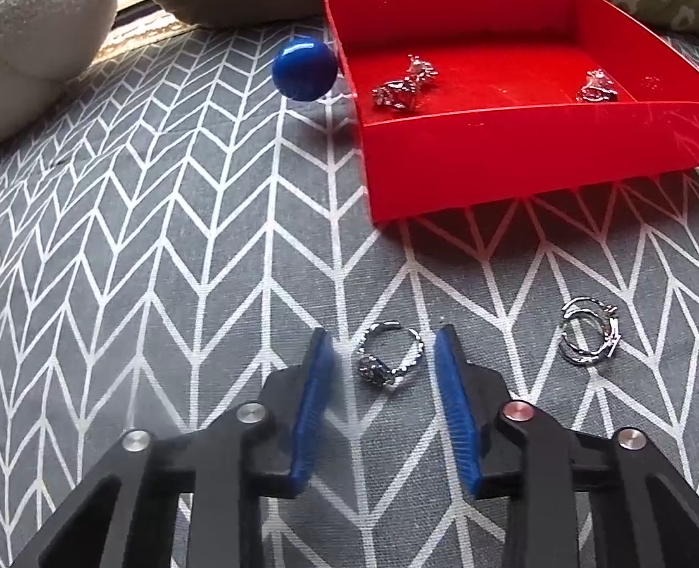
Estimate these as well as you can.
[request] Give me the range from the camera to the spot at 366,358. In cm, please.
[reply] 13.1
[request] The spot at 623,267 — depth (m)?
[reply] 0.134
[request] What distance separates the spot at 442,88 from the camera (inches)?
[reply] 8.2
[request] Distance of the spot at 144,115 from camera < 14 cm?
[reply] Nope.
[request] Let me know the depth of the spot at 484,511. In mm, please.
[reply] 100
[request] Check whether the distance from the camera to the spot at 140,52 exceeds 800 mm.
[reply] Nope.
